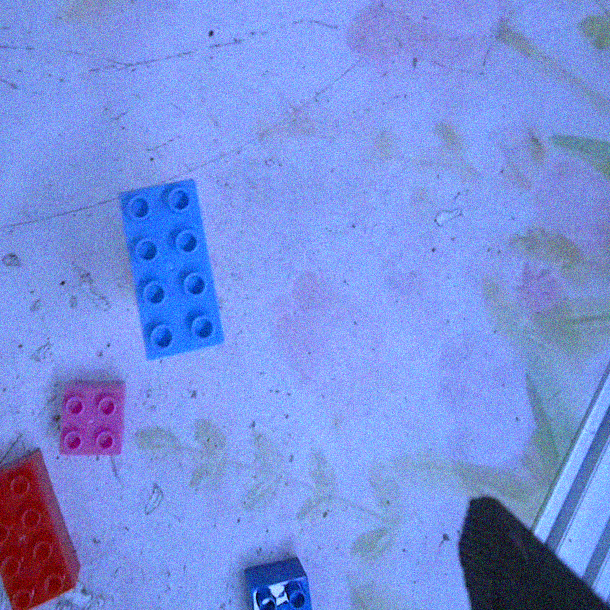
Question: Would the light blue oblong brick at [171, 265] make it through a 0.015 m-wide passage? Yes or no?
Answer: no

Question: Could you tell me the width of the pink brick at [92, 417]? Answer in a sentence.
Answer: The pink brick at [92, 417] measures 0.032 m across.

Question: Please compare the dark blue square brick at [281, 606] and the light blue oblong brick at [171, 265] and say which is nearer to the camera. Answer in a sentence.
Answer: The nearer to the camera, of the dark blue square brick at [281, 606] and the light blue oblong brick at [171, 265], is the light blue oblong brick.

